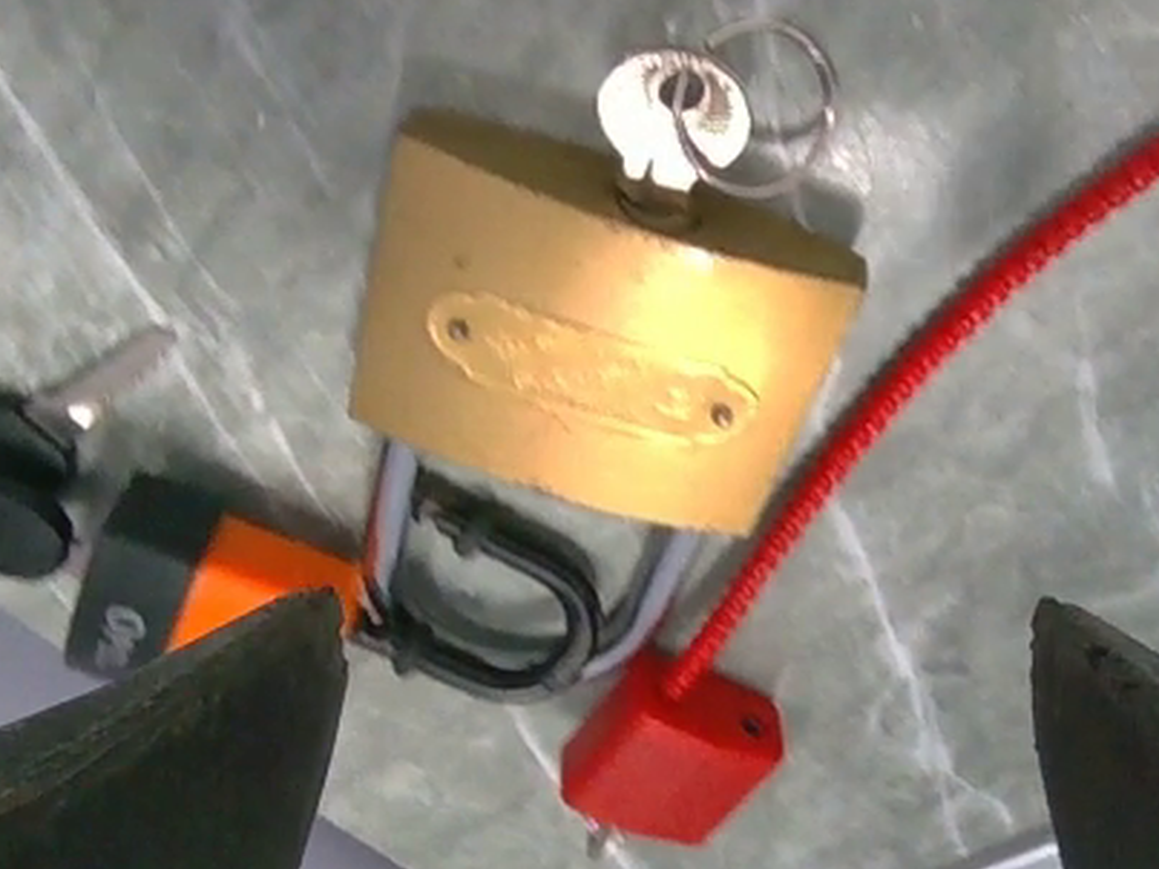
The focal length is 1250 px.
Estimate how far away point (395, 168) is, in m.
0.166
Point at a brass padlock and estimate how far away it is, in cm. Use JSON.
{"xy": [596, 352], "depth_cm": 17.8}
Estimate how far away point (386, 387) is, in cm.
18.6
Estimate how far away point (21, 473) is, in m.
0.210
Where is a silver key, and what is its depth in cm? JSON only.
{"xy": [662, 79], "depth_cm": 16.3}
